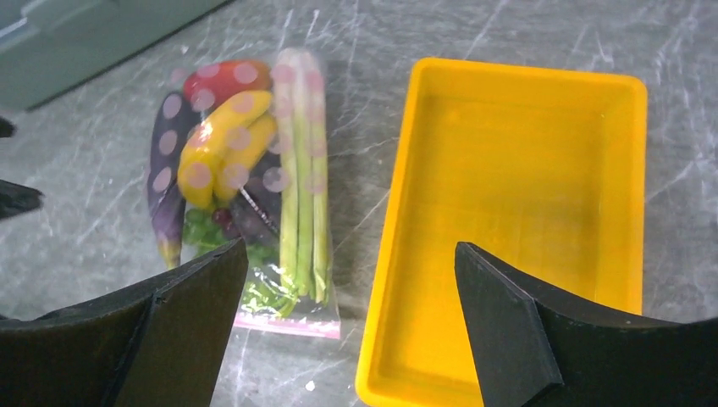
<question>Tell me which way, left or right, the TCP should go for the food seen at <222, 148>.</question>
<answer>left</answer>
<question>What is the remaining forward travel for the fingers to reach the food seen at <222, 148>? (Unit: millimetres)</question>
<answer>197 millimetres</answer>
